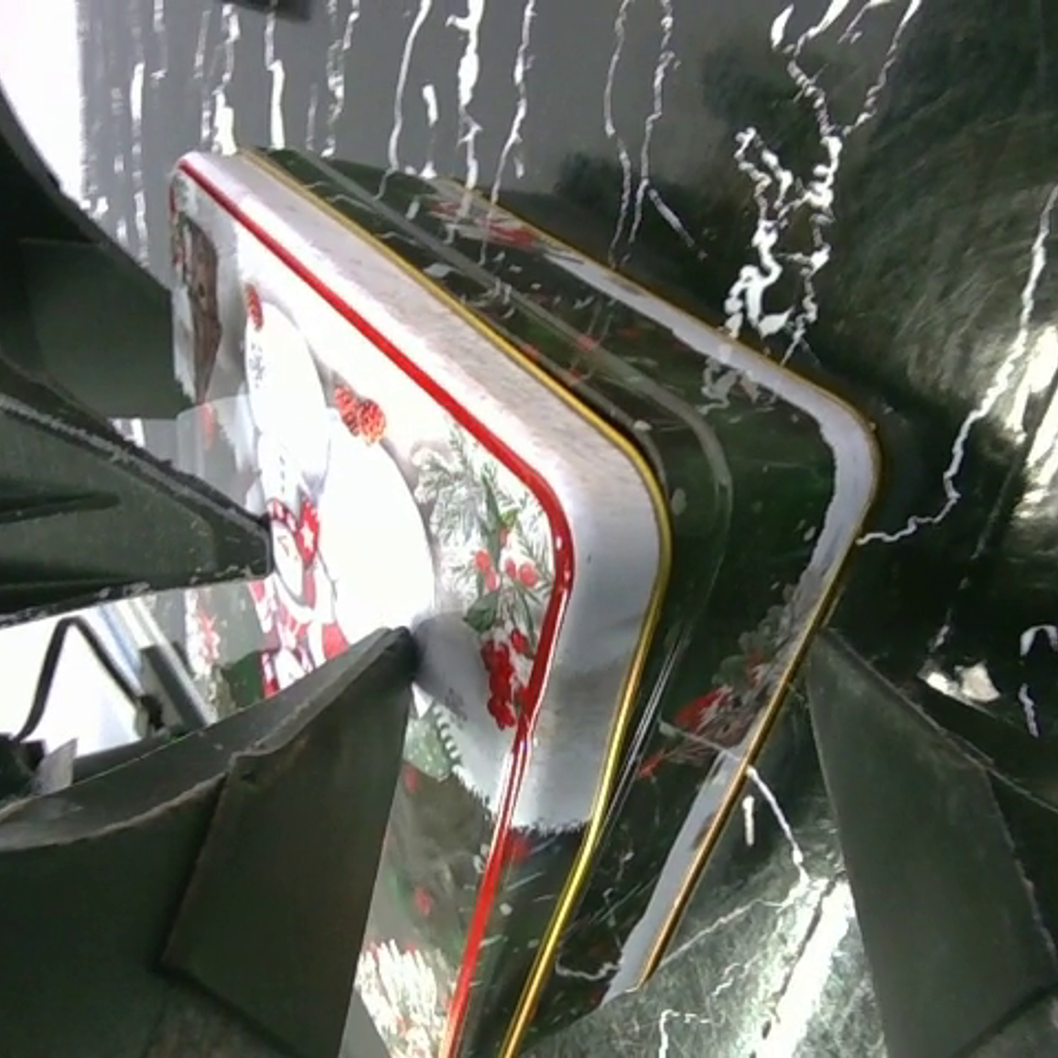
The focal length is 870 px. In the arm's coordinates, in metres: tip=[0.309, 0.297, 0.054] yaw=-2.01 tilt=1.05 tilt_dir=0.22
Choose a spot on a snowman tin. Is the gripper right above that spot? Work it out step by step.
Snowman tin: pixel (499, 452)
Where the gripper would land: (606, 650)
Error right in the image ≈ 0.011 m (measured parallel to the ground, though from here the point appears left of the landing spot)
Error up in the image ≈ 0.034 m
Image right, in the arm's axes = (cos(yaw), sin(yaw)) = (cos(-2.01), sin(-2.01)) = (-0.425, -0.905)
Image up, in the arm's axes = (-sin(yaw), cos(yaw)) = (0.905, -0.425)
Move = error right × image right + error up × image up = 0.011 × (-0.425, -0.905) + 0.034 × (0.905, -0.425) = (0.026, -0.024) m
Goal = tip + move = (0.309, 0.297) + (0.026, -0.024) = (0.335, 0.273) m
Length of the move = √(0.026² + (-0.024)²) = 0.035 m
Lined up (within 0.02 m)? 0.035 ≥ 0.02, so no
